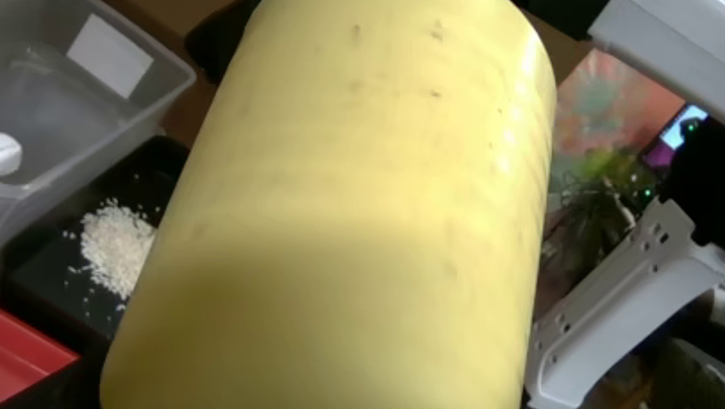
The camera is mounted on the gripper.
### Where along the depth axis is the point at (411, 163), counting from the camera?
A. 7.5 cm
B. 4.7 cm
A.

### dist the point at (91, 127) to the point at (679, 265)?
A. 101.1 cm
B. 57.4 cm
B.

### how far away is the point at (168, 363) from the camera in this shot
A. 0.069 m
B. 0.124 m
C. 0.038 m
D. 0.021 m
A.

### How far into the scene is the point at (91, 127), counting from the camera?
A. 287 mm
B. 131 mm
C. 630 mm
C.

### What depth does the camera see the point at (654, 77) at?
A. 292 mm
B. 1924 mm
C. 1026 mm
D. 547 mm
A.

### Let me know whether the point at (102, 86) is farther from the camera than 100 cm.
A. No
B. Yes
A.

